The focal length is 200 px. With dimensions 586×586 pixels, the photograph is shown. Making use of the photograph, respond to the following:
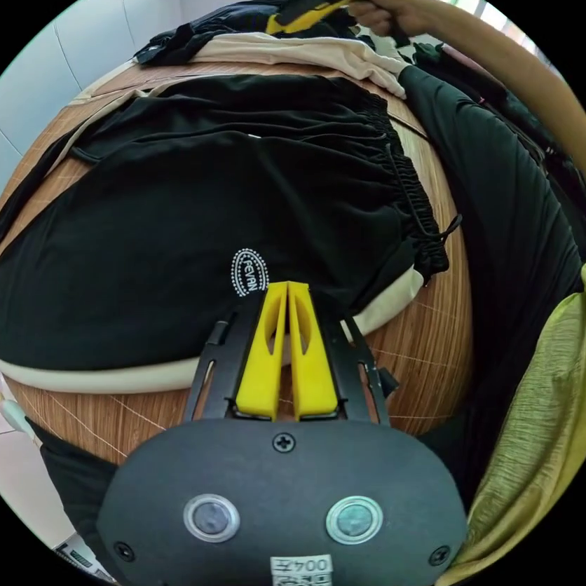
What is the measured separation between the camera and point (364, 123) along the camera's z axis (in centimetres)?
20.5

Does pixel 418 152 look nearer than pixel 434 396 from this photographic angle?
No

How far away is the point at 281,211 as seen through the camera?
0.171 meters

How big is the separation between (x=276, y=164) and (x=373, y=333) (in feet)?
0.652

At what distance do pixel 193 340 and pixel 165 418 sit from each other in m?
0.083

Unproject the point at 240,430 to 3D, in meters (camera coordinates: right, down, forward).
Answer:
(-0.015, 0.039, 0.048)

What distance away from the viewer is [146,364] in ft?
0.447

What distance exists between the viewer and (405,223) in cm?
18.3

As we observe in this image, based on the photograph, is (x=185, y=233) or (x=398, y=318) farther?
(x=398, y=318)

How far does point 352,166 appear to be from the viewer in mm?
183

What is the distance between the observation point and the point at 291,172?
178 millimetres

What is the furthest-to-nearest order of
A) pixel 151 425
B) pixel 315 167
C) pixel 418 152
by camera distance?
pixel 418 152 → pixel 315 167 → pixel 151 425

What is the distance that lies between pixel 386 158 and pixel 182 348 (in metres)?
0.295

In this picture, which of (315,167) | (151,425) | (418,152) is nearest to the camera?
(151,425)

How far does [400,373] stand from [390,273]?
0.371 ft

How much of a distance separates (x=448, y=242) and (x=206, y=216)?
311 millimetres

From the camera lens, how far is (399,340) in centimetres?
19.5

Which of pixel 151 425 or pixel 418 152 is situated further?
pixel 418 152

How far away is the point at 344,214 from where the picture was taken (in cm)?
17.8

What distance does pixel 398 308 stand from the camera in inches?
6.81

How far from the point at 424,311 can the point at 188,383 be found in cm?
25.7

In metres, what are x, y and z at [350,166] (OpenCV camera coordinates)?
(0.063, -0.136, 0.183)

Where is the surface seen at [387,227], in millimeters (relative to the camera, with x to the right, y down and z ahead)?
(96, -65, 179)
